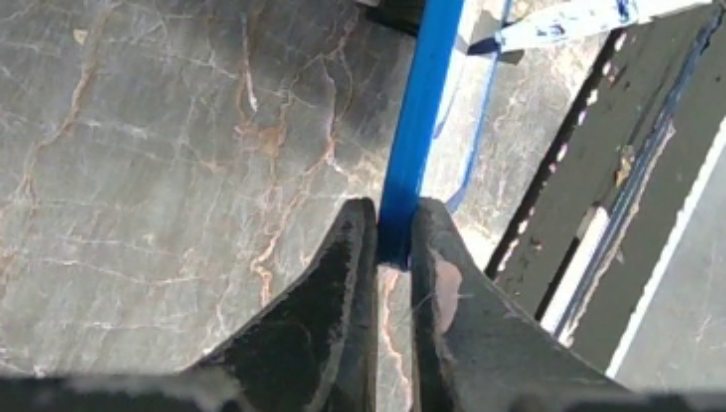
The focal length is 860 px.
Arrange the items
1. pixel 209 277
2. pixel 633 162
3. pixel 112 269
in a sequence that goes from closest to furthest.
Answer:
pixel 112 269 → pixel 209 277 → pixel 633 162

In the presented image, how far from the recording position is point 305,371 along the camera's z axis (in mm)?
81

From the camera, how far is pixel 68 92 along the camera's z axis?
0.260 meters

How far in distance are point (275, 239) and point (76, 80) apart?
0.095 meters

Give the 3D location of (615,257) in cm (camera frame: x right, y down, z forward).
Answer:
(13.4, 2.7, 45.5)

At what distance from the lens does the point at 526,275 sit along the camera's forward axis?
416mm

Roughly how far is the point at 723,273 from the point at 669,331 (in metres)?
0.062

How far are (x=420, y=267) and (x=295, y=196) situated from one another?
210 millimetres

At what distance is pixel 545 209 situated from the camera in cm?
41.4

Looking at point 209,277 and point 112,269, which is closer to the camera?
point 112,269

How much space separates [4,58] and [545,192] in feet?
0.833

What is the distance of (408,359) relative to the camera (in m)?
0.084

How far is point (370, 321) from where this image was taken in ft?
0.309

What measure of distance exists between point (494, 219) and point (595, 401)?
361 millimetres

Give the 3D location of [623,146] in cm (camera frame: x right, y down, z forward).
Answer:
(13.6, -3.1, 44.2)

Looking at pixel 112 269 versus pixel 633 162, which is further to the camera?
pixel 633 162

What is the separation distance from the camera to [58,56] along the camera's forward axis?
25.5cm

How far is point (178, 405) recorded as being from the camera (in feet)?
0.119

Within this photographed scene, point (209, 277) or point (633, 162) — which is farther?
point (633, 162)

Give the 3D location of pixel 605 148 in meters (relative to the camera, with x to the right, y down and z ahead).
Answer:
(0.125, -0.030, 0.435)

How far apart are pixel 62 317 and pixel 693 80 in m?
0.351

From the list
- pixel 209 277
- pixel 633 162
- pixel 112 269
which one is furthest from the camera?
pixel 633 162

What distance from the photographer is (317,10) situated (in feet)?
1.006
